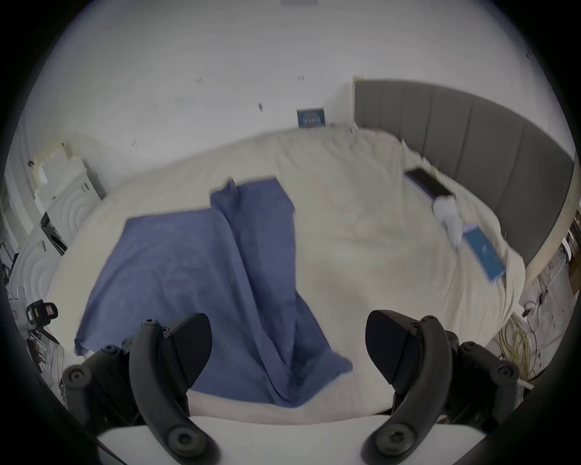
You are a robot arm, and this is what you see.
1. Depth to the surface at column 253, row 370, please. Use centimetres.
16.2 centimetres
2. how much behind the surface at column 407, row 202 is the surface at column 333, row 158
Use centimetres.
17.5 centimetres
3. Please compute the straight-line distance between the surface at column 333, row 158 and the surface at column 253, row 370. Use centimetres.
57.3 centimetres
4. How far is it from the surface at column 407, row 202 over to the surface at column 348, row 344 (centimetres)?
33.7 centimetres
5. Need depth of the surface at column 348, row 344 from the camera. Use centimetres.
18.6 centimetres
